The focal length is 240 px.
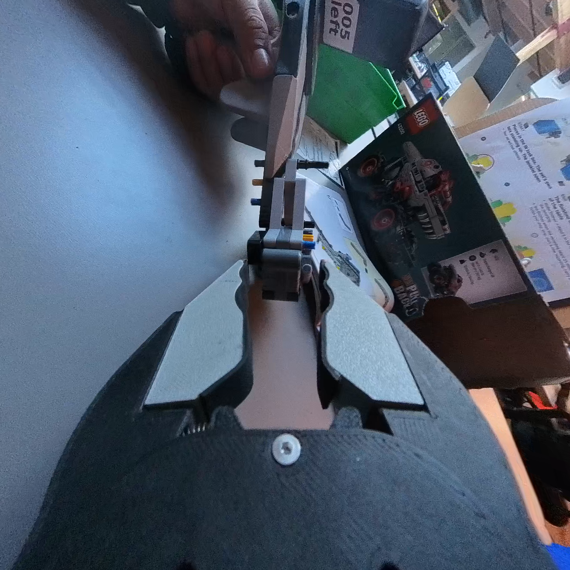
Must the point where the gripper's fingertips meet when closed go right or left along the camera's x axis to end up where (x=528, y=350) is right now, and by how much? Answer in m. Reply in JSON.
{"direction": "right", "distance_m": 0.256}

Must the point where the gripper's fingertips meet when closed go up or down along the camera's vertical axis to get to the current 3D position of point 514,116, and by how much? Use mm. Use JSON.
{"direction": "up", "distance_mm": 250}

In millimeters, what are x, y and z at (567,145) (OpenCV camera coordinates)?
(407, -201, 344)

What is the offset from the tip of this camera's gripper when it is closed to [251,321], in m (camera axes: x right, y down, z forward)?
(-0.025, 0.041, 0.027)

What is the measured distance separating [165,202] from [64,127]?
0.211 ft

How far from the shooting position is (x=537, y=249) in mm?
334

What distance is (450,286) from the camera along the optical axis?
269mm

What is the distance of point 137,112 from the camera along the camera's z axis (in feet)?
0.587

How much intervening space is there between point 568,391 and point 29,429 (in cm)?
236.6

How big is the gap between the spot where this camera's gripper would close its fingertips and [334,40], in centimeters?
21.8

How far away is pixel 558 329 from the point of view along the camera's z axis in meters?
0.220

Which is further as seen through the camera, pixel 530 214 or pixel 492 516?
pixel 530 214

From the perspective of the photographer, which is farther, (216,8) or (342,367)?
(216,8)

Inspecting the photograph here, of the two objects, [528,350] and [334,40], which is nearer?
[334,40]

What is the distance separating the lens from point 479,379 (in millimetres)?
296

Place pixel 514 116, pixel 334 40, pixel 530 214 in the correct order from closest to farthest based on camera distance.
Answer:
pixel 334 40 → pixel 530 214 → pixel 514 116

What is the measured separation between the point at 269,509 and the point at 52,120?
0.213 m

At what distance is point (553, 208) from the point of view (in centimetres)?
33.6

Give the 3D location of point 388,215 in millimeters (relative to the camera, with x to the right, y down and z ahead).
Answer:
(140, -93, 324)

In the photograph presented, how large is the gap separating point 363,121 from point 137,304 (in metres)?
0.448

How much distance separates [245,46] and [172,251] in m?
0.154

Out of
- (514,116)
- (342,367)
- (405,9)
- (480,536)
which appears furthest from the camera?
(514,116)

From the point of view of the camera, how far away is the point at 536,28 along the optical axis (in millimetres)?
4680

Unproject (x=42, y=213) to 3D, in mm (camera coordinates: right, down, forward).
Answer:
(-123, -36, 121)

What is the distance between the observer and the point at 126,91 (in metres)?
0.178

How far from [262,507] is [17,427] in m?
0.113

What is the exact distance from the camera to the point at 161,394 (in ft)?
0.210
